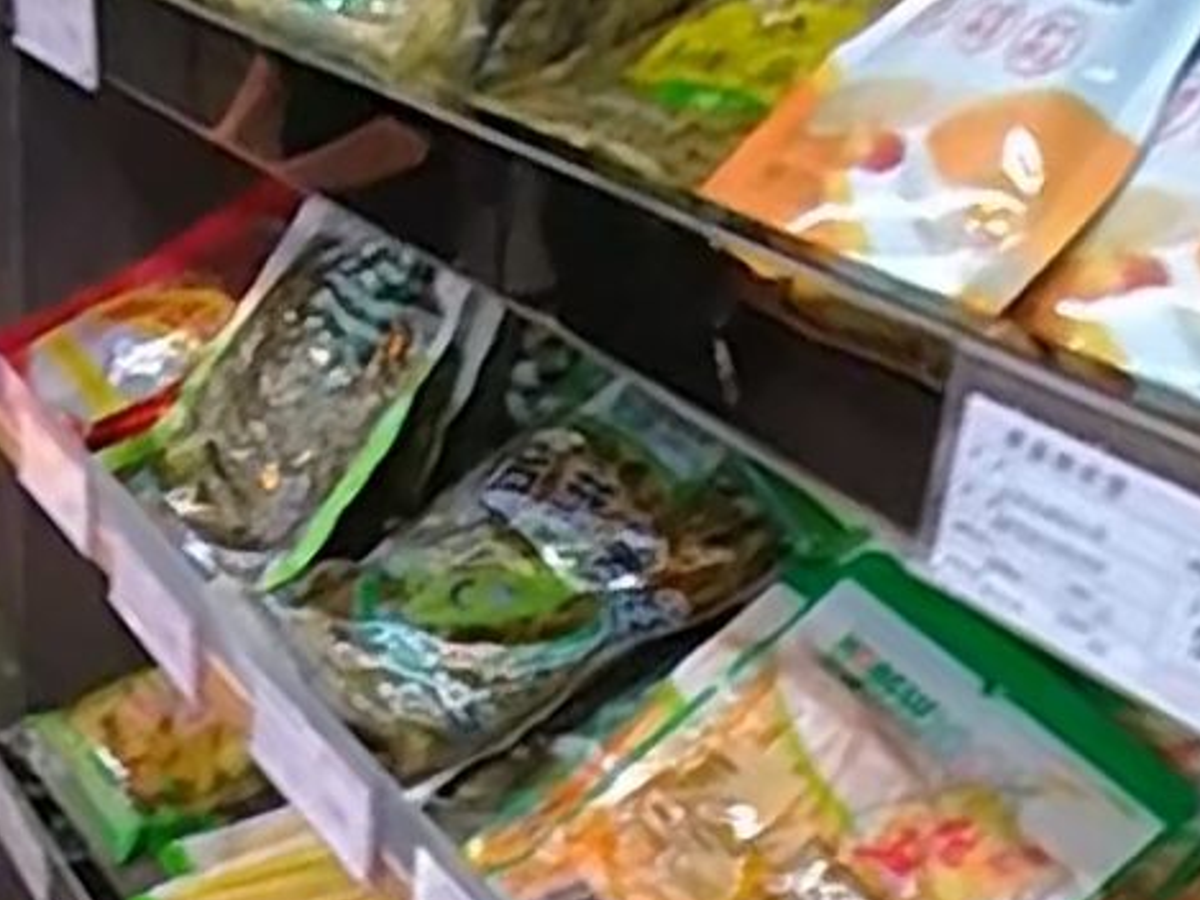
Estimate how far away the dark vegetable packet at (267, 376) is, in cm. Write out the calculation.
Endpoints: (427, 256), (187, 551)
Actual size: about 17.1 cm
Size in pixels = sqrt((427 - 187)^2 + (551 - 256)^2) = 380 px
Focal length: about 1730 px
Distance from the camera = focal length * actual size / size in pixels = 1730 * 17.1 / 380 = 77.9 cm
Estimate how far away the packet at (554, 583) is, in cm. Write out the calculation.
Endpoints: (332, 697), (729, 456)
Actual size: about 17.5 cm
Size in pixels = sqrt((729 - 332)^2 + (697 - 456)^2) = 464 px
Distance from the camera = focal length * actual size / size in pixels = 1730 * 17.5 / 464 = 65.2 cm
